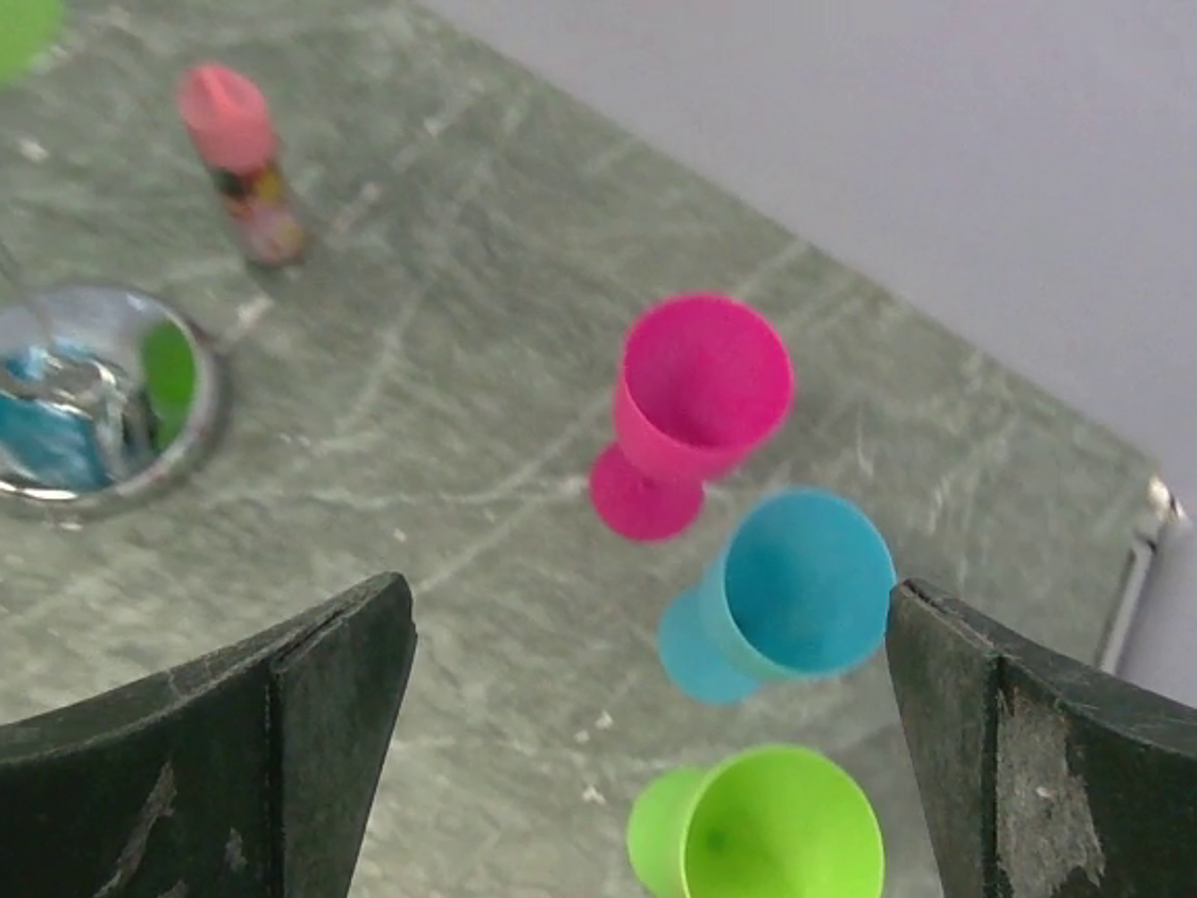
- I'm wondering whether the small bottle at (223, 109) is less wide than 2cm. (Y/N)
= N
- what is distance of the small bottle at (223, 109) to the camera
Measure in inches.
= 16.3
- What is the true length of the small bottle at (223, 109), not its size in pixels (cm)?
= 12.8
